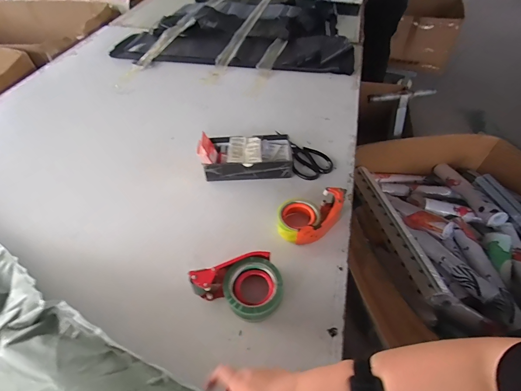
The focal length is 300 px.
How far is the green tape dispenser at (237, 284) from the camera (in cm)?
54.8
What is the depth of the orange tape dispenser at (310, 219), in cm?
65.1
